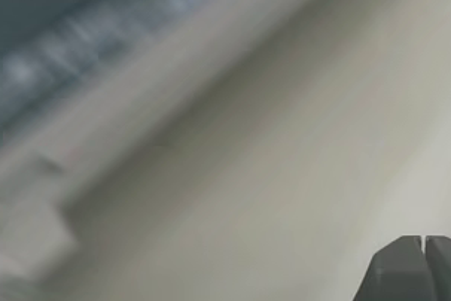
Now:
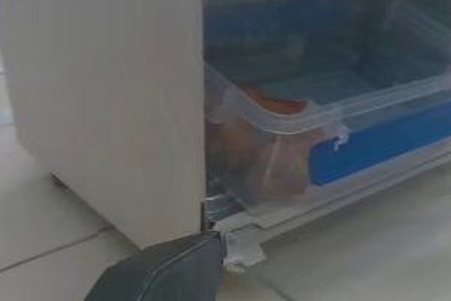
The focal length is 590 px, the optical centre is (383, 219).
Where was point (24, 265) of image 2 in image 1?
out of view
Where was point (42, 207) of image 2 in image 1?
out of view
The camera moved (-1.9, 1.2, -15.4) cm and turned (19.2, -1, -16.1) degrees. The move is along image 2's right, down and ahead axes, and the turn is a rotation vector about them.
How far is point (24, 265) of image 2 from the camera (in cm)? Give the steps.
Same point in image 1: out of view, so can't triangulate
Depth ≈ 28.8 cm
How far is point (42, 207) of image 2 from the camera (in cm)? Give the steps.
Same point in image 1: out of view, so can't triangulate
Depth ≈ 33.2 cm
